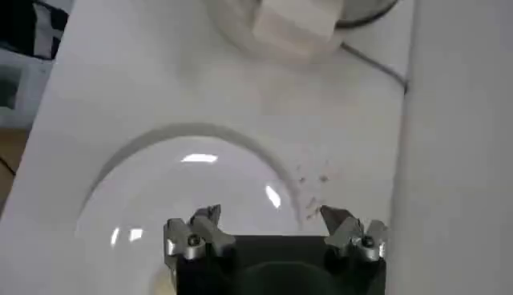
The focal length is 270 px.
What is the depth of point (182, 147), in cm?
39.9
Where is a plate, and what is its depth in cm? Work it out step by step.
Location: (191, 172)
Edge pixels: (83, 253), (271, 167)
Size in the image = √((271 - 83)² + (253 - 167)²) = 207 px
True size ≈ 28.8 cm
Depth = focal length · true size / size in the image = 270 · 28.8 / 207 = 37.6 cm
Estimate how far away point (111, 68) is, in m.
0.390
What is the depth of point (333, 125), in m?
0.485
